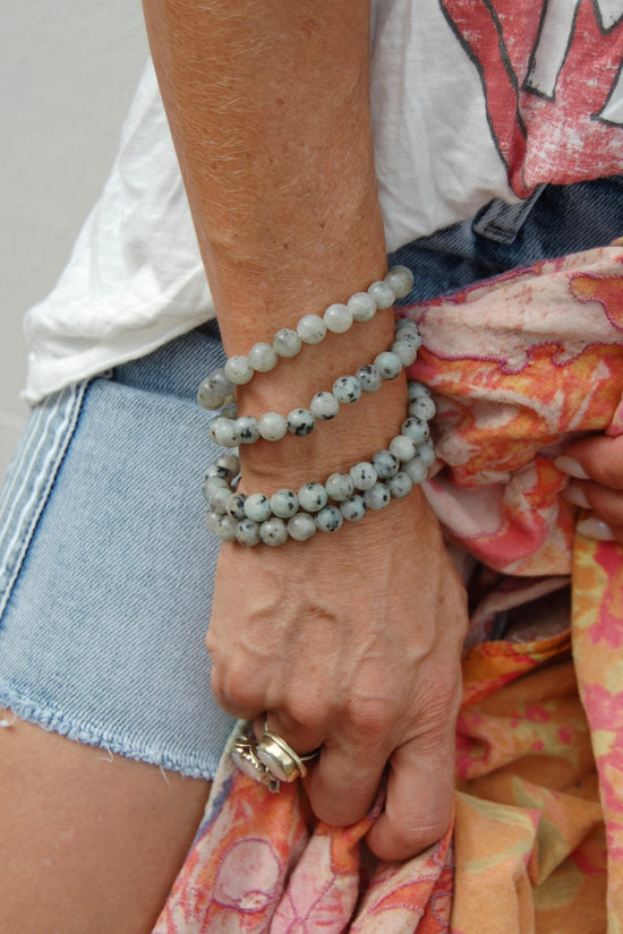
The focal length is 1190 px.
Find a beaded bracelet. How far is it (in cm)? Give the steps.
Pixel: (317, 496)
Edge pixels: (208, 528), (433, 448)
Size in the image = √((433 - 208)² + (528 - 448)²) = 239 px
True size ≈ 7.2 cm
Distance from the camera = focal length · true size / size in the image = 1190 · 7.2 / 239 = 35.8 cm
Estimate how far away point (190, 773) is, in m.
0.391
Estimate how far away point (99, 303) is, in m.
0.399
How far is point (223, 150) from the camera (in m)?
0.333
